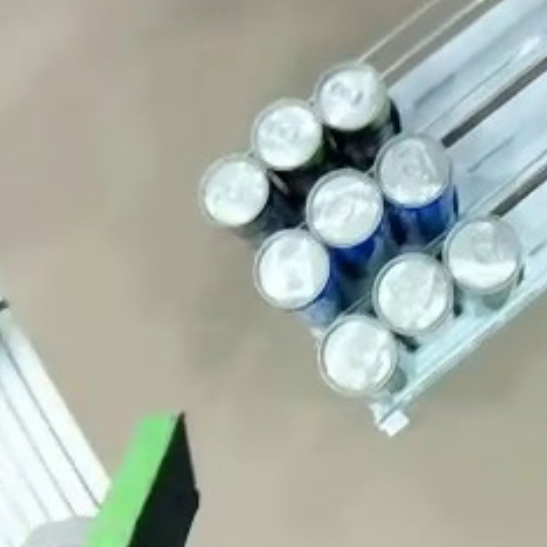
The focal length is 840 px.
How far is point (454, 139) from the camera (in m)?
0.71
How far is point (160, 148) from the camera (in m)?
0.74
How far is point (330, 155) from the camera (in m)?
0.64
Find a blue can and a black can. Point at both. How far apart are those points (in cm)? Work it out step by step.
Blue can: pixel (298, 284), depth ≈ 55.1 cm
Black can: pixel (354, 104), depth ≈ 59.6 cm
Difference across the image ≈ 12.9 cm
Depth difference = 59.6 - 55.1 = 4.5 cm
Total distance = √(difference across the image² + depth difference²) = √(12.9² + 4.5²) = 13.7 cm
